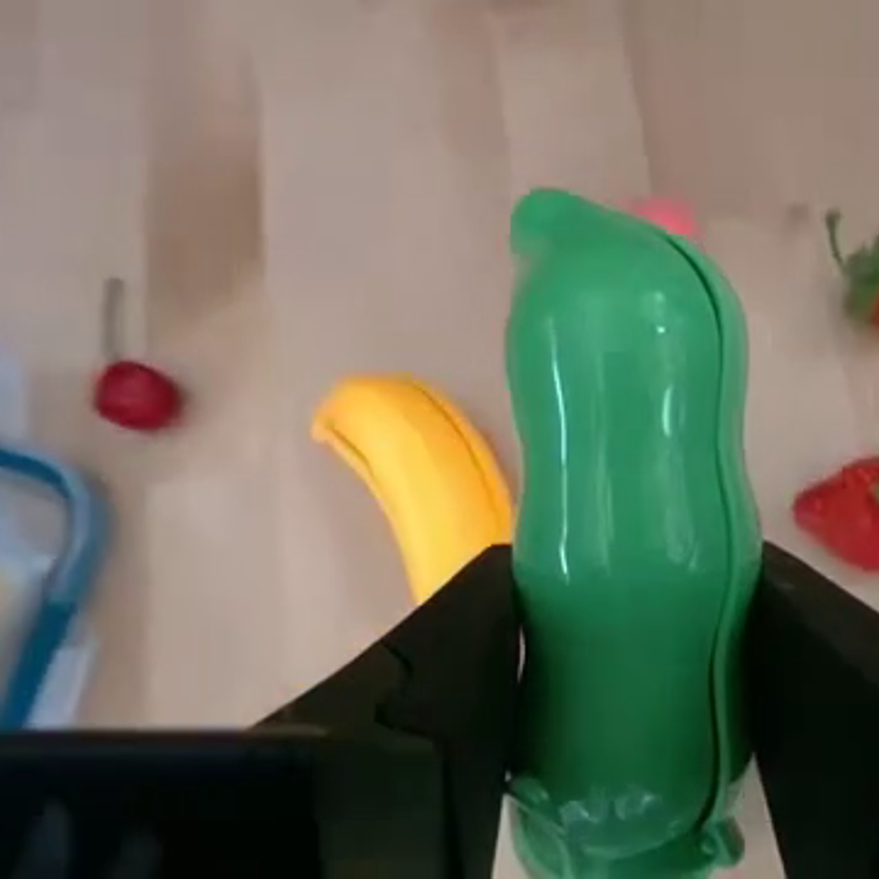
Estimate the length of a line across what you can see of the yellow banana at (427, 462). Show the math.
True span ≈ 3.6 cm
Edges: (374, 495), (480, 430)
Apparent span = √((480 - 374)² + (495 - 430)²) = 124 px
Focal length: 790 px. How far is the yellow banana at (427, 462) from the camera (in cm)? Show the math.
Depth = focal length × true span / apparent span = 790 × 3.6 / 124 = 22.9 cm
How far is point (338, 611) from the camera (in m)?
0.250
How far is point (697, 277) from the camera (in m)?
0.086
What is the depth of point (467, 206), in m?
0.277
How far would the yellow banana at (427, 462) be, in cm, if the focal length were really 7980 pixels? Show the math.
Depth = focal length × true span / apparent span = 7980 × 3.6 / 124 = 231.7 cm
